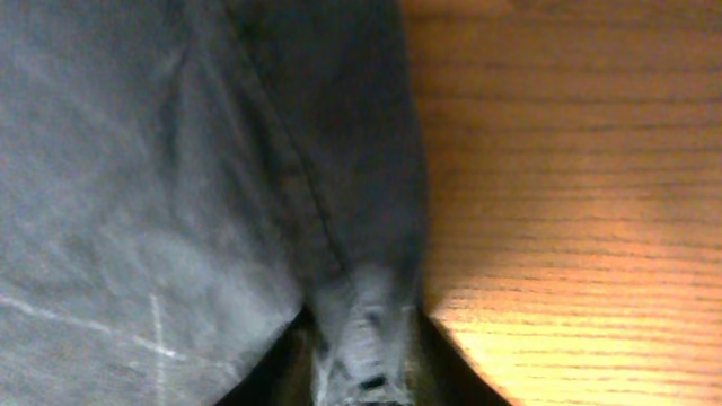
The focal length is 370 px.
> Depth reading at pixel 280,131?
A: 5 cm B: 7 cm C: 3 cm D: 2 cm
B
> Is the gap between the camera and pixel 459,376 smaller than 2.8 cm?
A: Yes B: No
B
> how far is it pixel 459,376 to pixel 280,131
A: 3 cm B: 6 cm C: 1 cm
B
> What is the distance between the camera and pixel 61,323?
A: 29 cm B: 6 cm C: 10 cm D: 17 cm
C
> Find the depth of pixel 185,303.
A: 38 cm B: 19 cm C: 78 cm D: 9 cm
D
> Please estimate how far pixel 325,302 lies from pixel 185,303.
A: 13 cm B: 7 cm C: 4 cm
C
